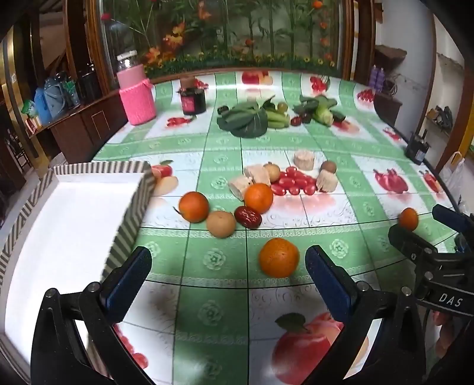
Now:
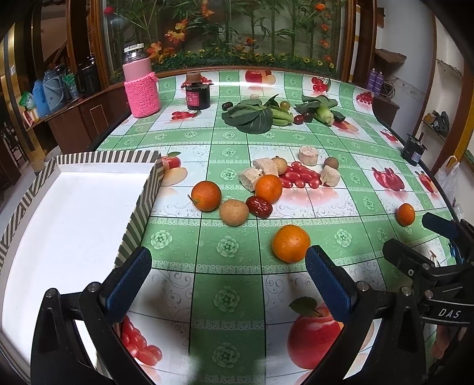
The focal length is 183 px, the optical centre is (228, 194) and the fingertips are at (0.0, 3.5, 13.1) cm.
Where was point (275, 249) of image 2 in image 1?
[261, 263]
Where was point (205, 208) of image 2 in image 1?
[191, 220]
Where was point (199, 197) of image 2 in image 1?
[185, 208]
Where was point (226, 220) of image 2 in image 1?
[213, 232]
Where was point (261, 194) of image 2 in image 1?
[250, 204]
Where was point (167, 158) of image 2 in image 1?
[160, 167]
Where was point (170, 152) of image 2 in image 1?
[163, 161]
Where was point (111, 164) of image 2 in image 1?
[104, 174]
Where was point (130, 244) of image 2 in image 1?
[118, 256]
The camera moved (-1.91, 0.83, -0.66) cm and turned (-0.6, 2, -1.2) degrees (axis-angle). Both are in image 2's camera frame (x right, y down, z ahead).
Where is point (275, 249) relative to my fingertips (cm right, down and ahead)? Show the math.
Same point in image 1: (261, 263)
Lens distortion: small
Corrected for the turn = (261, 263) rotated by (0.6, -2, 1.2) degrees = (253, 261)
Disparity in x = 253 - 275 = -22 px
Pixels from centre = 253 - 228 = 25 px
Depth = (focal length × move right - pixels from centre × move ahead) / disparity = (183 × (-1.91) - 25 × (-0.66)) / (-22) = (-349.53 - (-16.5)) / (-22) = -333.03 / (-22) = 15.1 cm
Right of the camera ≈ 4.1 cm
Down from the camera ≈ 4.9 cm
From the fingertips = (right, down, depth) - fingertips = (4.1, 4.9, 15.1) - (0.0, 3.5, 13.1) = (4.1, 1.4, 2.0) cm
Between the fingers? no
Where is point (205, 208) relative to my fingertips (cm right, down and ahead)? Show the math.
Same point in image 1: (191, 220)
Lens distortion: small
Corrected for the turn = (191, 220) rotated by (0.6, -2, 1.2) degrees = (184, 217)
Disparity in x = 184 - 205 = -21 px
Pixels from centre = 184 - 228 = -44 px
Depth = (focal length × move right - pixels from centre × move ahead) / disparity = (183 × (-1.91) - (-44) × (-0.66)) / (-21) = (-349.53 - 29.04) / (-21) = -378.57 / (-21) = 18.0 cm
Right of the camera = (x - centre x) × depth / focal length = (205 - 228) × 18.0 / 183 = -2.3 cm
Down from the camera = (y - centre y) × depth / focal length = (208 - 194) × 18.0 / 183 = 1.4 cm
From the fingertips = (right, down, depth) - fingertips = (-2.3, 1.4, 18.0) - (0.0, 3.5, 13.1) = (-2.3, -2.1, 4.9) cm
Between the fingers? no
